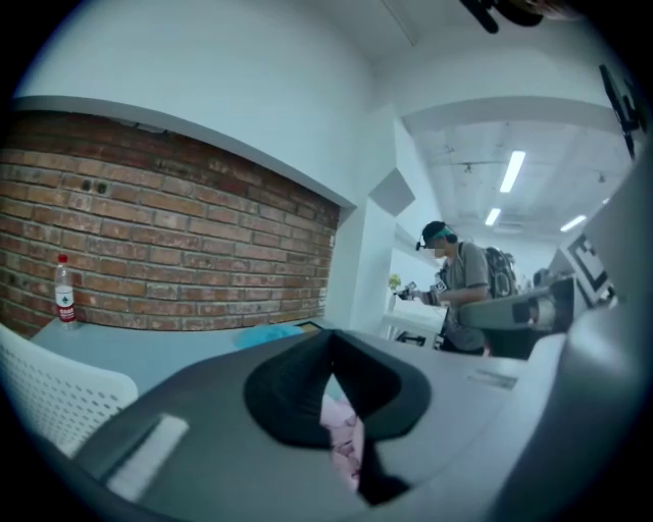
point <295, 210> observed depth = 28.1 inches
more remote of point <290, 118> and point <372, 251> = Point <372, 251>
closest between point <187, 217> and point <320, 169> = Point <187, 217>
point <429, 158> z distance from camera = 84.1 inches
